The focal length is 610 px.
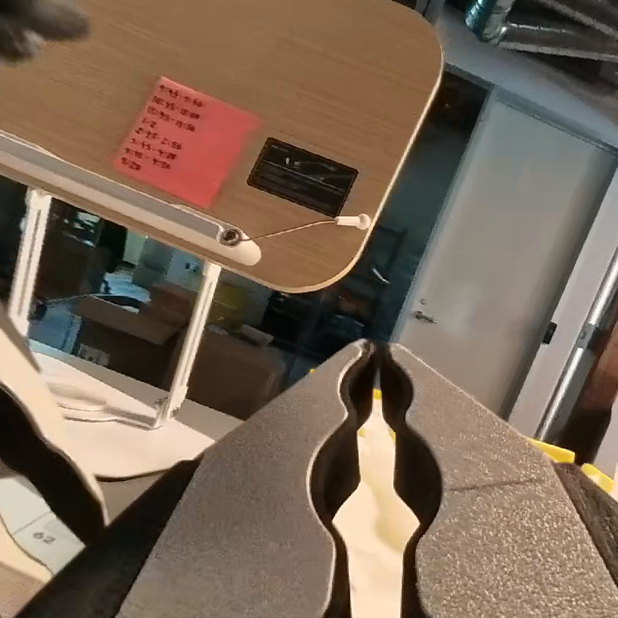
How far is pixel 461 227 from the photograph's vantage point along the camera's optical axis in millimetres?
4140

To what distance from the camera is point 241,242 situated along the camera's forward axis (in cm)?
42.0

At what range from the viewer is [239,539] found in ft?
0.26

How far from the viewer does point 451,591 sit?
0.07 metres

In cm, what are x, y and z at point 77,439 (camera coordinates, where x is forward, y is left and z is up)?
(41.8, 15.1, -9.1)

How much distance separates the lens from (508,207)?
13.496ft

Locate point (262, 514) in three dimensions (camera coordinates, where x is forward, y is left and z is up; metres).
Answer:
(0.084, 0.006, -0.030)

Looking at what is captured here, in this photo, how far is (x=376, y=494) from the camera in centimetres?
27.6

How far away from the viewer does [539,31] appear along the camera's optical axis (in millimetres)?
3468

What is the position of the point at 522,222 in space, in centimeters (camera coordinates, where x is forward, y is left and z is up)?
(411.2, -146.4, 55.9)

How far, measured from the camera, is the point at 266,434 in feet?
0.33

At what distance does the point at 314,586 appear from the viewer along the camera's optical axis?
7.1 cm
